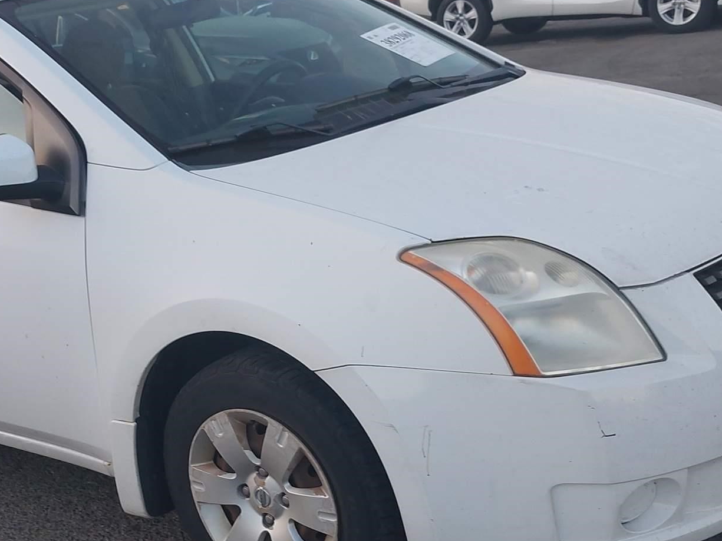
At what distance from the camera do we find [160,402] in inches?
133

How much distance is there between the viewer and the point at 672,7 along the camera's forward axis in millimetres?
15110

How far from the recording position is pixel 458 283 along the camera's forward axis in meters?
2.85

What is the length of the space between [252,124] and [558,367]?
1.21 m

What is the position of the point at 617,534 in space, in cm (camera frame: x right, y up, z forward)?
(56, -58, 286)

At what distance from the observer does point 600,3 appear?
15152 millimetres

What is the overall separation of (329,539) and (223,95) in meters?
1.32

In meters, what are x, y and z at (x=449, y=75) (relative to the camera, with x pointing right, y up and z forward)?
(0.28, 0.62, 4.18)

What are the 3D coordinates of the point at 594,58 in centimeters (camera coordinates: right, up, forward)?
(239, 217, 1372)

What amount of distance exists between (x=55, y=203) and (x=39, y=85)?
1.19ft

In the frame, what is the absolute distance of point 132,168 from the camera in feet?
10.9

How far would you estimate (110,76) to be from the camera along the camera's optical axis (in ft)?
11.8

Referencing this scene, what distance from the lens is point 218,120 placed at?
3.56 metres

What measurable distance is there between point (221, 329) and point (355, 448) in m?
0.44

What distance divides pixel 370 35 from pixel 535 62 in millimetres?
10112

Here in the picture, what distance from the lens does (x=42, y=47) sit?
11.8ft

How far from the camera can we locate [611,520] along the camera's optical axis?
2847mm

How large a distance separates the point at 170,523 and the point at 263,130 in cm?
127
